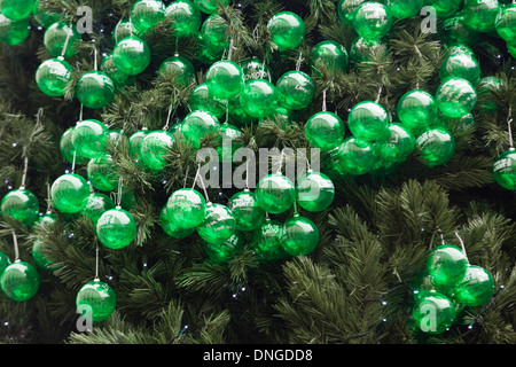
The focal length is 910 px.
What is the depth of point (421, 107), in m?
1.837
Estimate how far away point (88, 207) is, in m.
1.909
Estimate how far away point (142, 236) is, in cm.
181.3
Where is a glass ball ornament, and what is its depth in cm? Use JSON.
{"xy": [217, 224], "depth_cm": 175.9}
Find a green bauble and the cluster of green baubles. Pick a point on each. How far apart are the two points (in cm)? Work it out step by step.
Green bauble: at (434, 313), depth ~ 169.2 cm
Cluster of green baubles: at (448, 289), depth ~ 174.2 cm
Gap in the image plane ~ 5.4 cm
Depth gap = 174.2 - 169.2 = 5.0 cm
Distance = sqrt(gap in the image plane**2 + depth gap**2) = sqrt(5.4**2 + 5.0**2) = 7.4 cm
